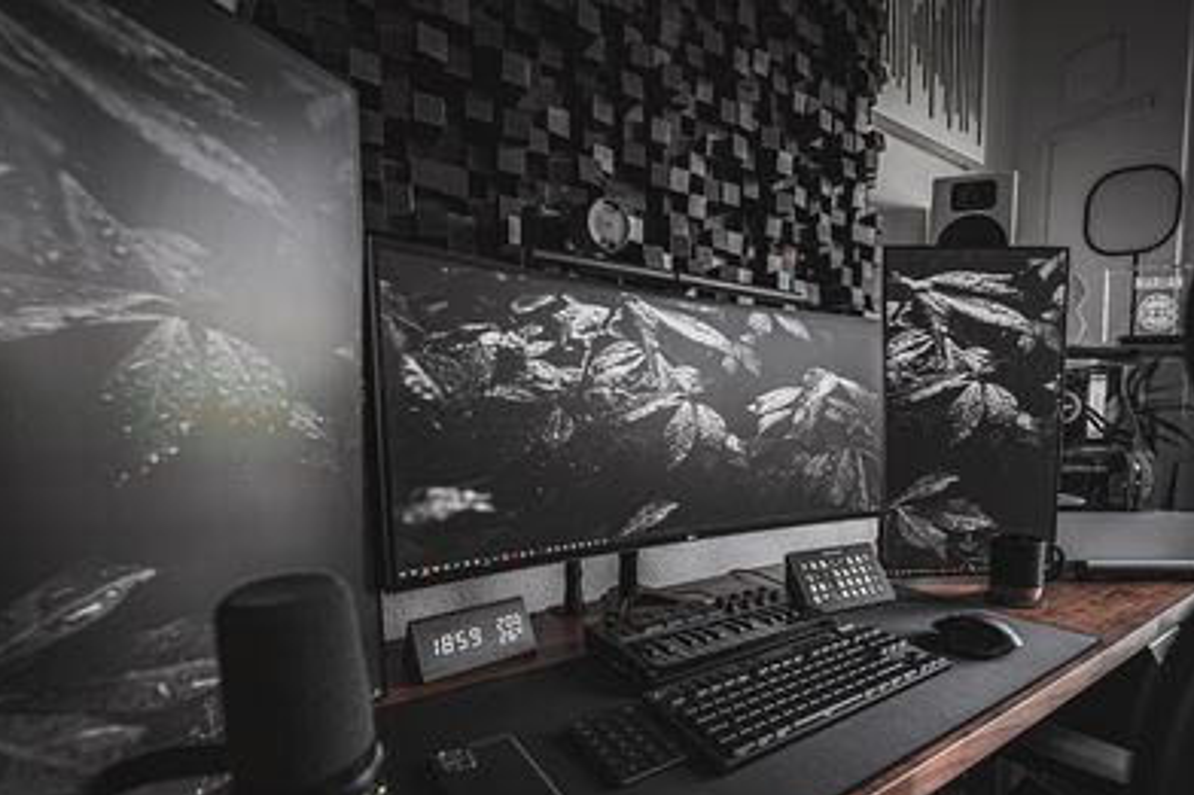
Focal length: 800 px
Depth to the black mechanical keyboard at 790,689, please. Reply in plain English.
In this image, the depth of the black mechanical keyboard at 790,689 is roughly 83.3 cm.
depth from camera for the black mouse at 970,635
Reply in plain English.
The z-distance from the camera to the black mouse at 970,635 is 100.4 cm.
